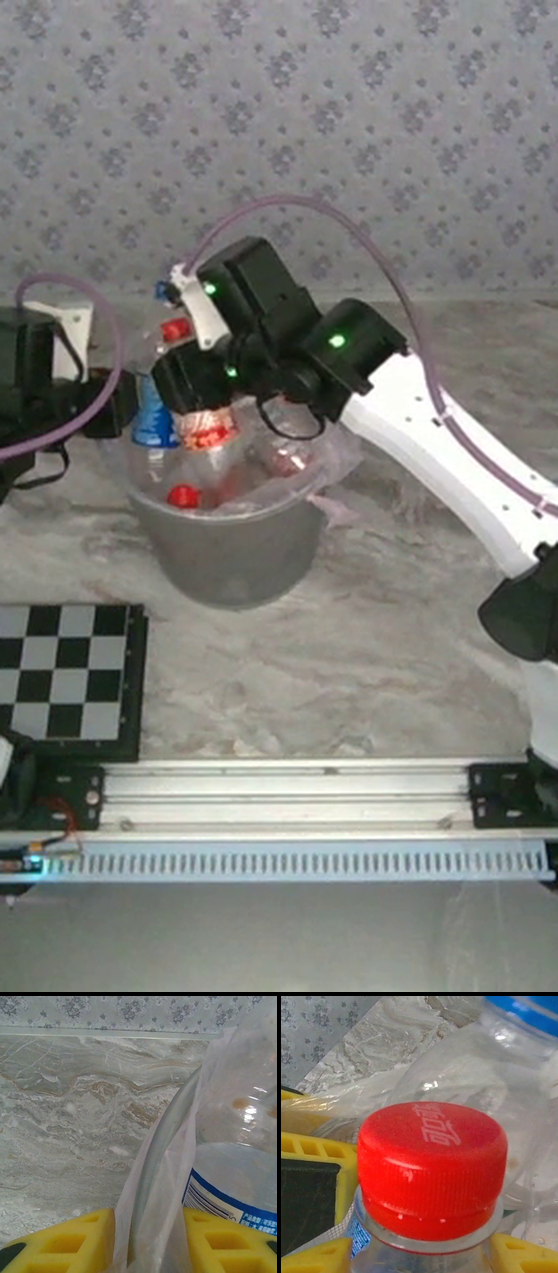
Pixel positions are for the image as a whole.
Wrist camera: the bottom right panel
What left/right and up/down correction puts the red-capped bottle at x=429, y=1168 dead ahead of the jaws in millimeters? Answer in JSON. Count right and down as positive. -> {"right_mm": 2, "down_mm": -40}
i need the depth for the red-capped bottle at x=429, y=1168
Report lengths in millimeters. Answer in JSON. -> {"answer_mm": 63}
